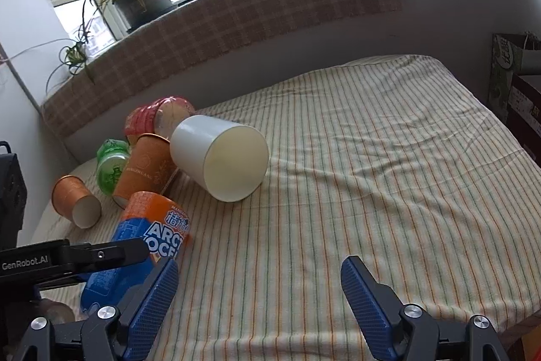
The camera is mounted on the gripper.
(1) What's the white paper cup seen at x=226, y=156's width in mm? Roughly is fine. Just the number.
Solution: 65
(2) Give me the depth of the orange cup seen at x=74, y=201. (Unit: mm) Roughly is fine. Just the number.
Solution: 292
